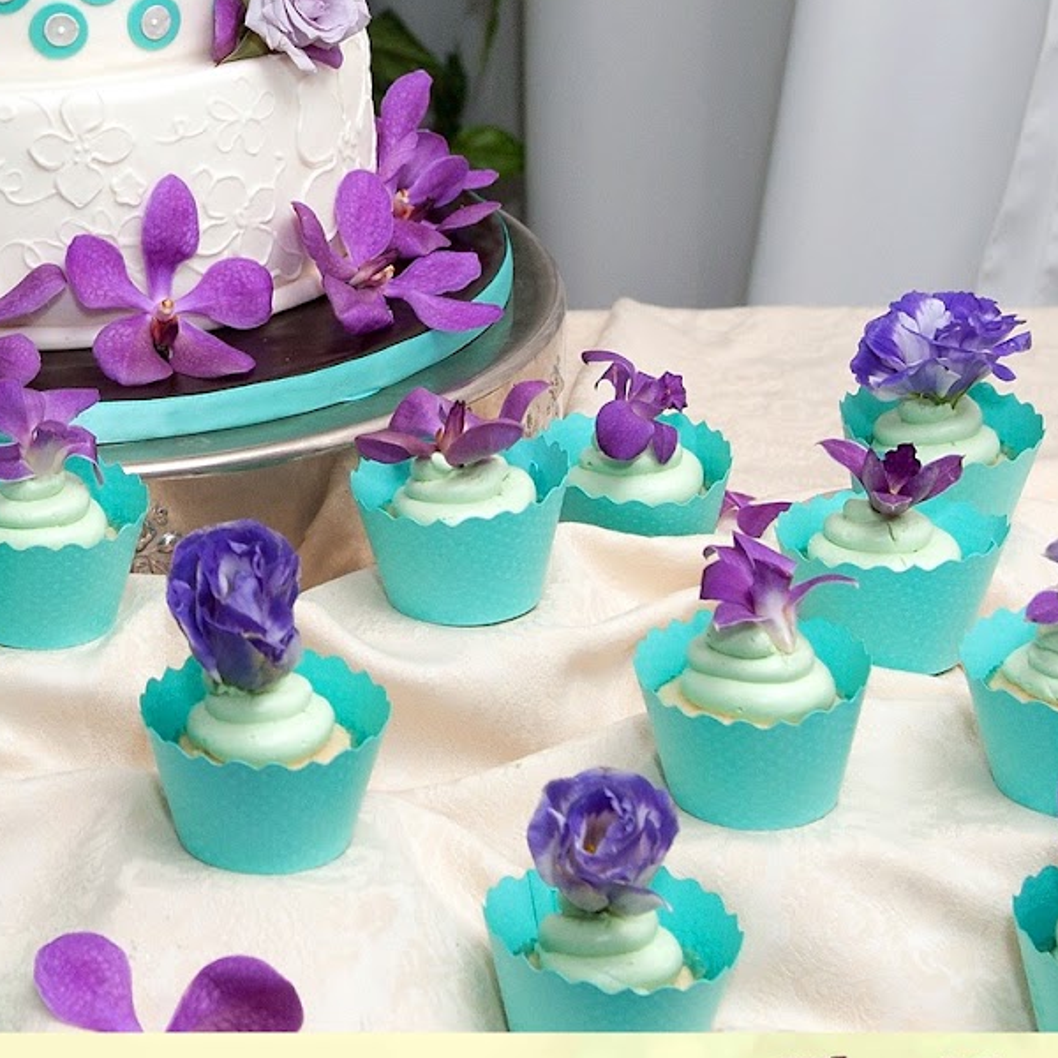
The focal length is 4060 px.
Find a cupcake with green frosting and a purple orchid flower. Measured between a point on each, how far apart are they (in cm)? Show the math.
Cupcake with green frosting: pixel (37, 522), depth: about 140.9 cm
Purple orchid flower: pixel (203, 1004), depth: about 120.0 cm
Offset in the image plane: about 13.6 cm
Depth offset = 140.9 - 120.0 = 20.9 cm
Straight-line distance = sqrt(offset in the image plane^2 + depth offset^2) = sqrt(13.6^2 + 20.9^2) = 24.9 cm
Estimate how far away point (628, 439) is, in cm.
148.5
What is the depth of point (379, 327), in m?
1.53
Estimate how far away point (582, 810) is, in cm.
117.7
